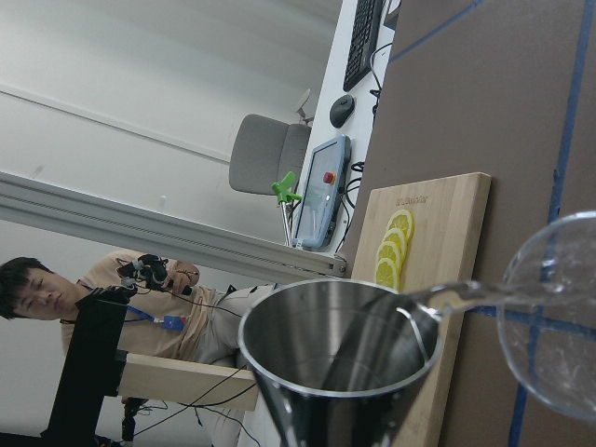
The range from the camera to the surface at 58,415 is 44.7 in.
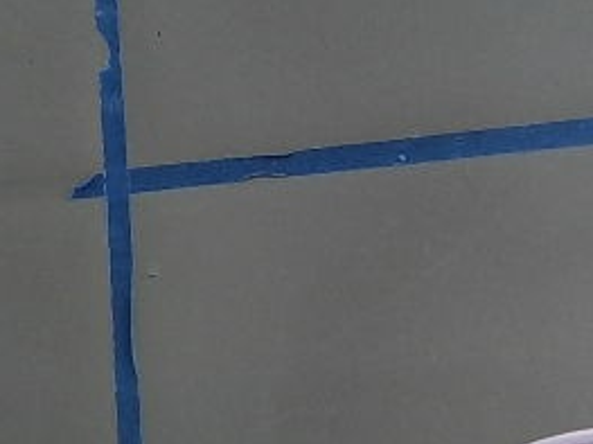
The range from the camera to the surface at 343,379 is 15.6 in.
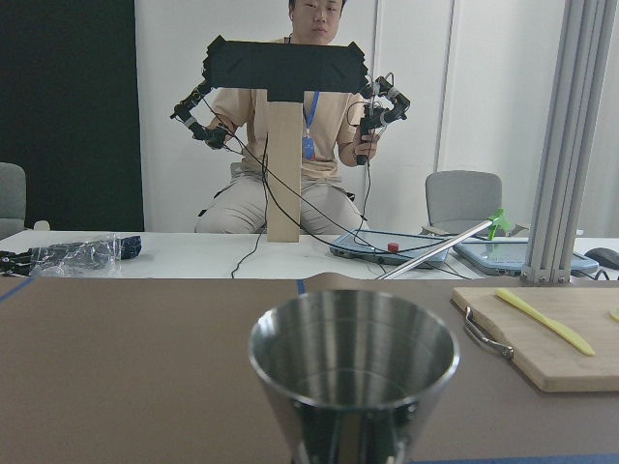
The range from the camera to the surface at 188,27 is 91.8 in.
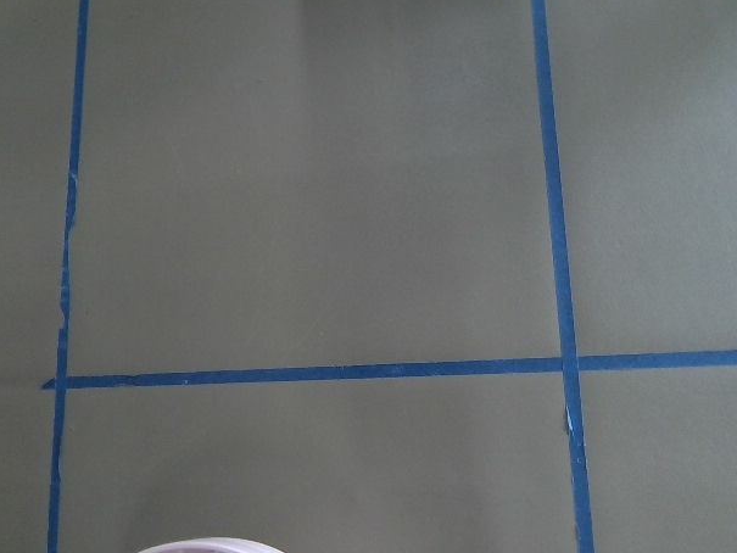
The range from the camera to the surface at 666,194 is 15.6 in.
